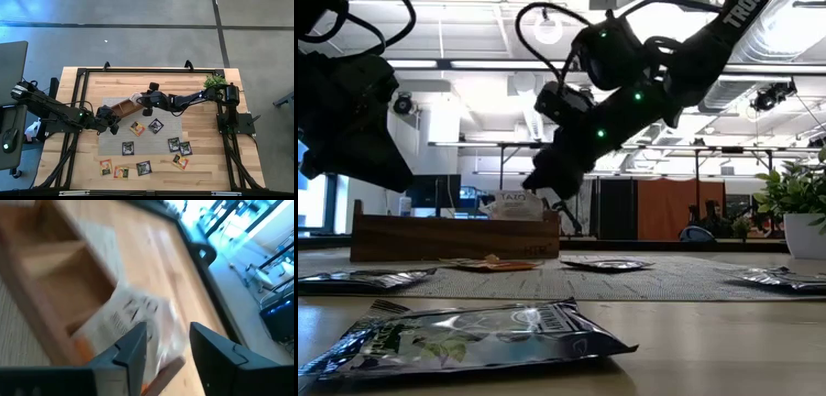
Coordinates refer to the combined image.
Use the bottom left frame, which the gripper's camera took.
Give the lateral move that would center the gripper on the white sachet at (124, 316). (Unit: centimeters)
3.4 centimeters left.

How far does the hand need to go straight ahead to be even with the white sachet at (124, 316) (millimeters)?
32 millimeters.

